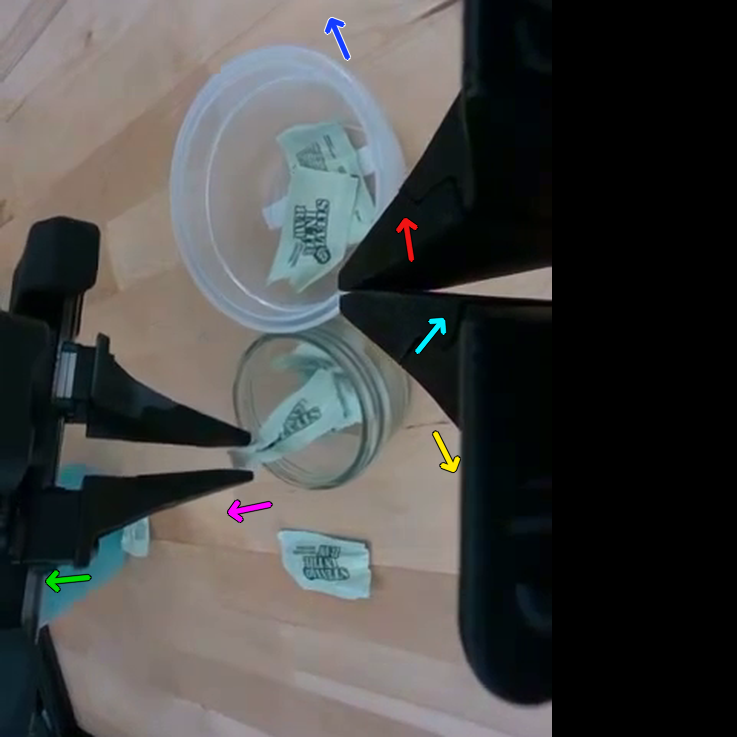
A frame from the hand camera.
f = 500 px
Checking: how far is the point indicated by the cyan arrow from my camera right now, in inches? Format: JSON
{"value_in": 2.5}
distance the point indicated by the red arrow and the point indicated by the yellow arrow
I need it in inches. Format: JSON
{"value_in": 7.0}
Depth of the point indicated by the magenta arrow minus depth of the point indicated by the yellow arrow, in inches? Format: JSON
{"value_in": 4.1}
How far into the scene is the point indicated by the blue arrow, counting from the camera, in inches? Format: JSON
{"value_in": 8.2}
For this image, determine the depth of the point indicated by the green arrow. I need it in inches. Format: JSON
{"value_in": 14.0}
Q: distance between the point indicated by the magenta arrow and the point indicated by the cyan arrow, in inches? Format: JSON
{"value_in": 11.4}
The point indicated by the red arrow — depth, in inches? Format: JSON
{"value_in": 2.9}
